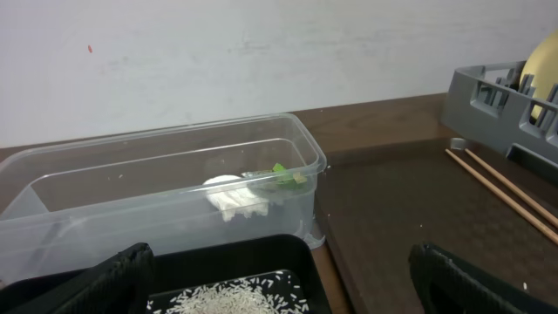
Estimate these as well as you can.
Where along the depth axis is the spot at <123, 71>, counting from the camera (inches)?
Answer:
20.4 in
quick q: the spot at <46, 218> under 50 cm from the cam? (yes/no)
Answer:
yes
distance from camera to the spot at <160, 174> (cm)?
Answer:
36.0 cm
